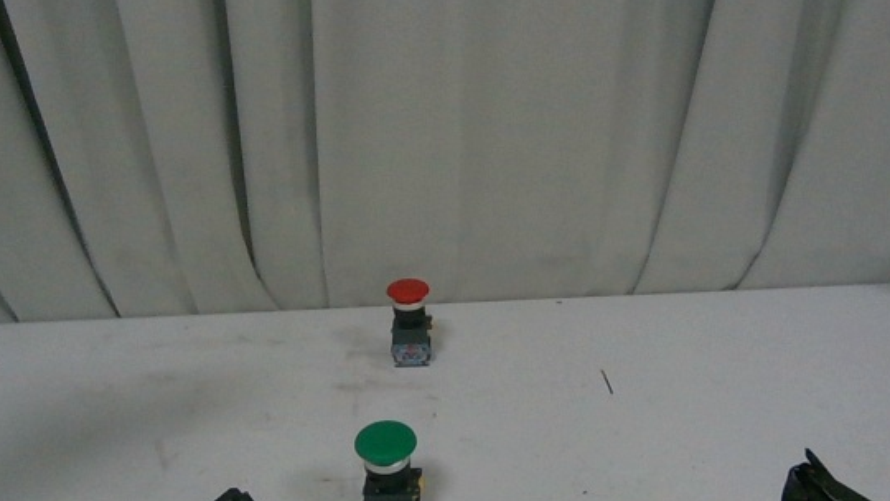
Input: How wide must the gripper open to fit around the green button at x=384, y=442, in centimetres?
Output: The real width of the green button at x=384, y=442 is roughly 3.7 cm.
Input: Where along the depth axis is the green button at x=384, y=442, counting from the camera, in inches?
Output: From the viewpoint of this photo, the green button at x=384, y=442 is 15.9 in away.
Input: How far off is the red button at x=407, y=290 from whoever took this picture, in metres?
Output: In this image, the depth of the red button at x=407, y=290 is roughly 0.579 m.
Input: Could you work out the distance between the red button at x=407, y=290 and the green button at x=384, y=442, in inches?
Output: The segment joining the red button at x=407, y=290 and the green button at x=384, y=442 has a length of 8.1 in.
